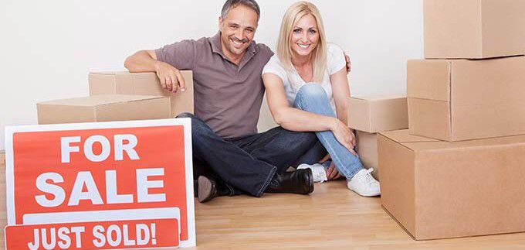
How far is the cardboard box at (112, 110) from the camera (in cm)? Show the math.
Opposite edges: (36, 111), (171, 104)
Actual size: about 35.8 cm
Size in the image = sqrt((171 - 36)^2 + (111 - 104)^2) = 135 px
Focal length: about 730 px
Depth = focal length * actual size / size in the image = 730 * 35.8 / 135 = 193.6 cm
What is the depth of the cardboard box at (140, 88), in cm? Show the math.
Opposite edges: (89, 93), (193, 93)
Actual size: about 35.2 cm
Size in the image = 193 - 89 = 104 px
Depth = focal length * actual size / size in the image = 730 * 35.2 / 104 = 247.1 cm
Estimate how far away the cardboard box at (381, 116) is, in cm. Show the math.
Opposite edges: (348, 116), (407, 113)
Actual size: about 19.9 cm
Size in the image = sqrt((407 - 348)^2 + (116 - 113)^2) = 59 px
Depth = focal length * actual size / size in the image = 730 * 19.9 / 59 = 246.2 cm
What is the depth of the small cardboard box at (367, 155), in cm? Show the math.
Opposite edges: (374, 133), (376, 179)
Actual size: about 15.6 cm
Size in the image = sqrt((376 - 374)^2 + (179 - 133)^2) = 46 px
Depth = focal length * actual size / size in the image = 730 * 15.6 / 46 = 247.6 cm
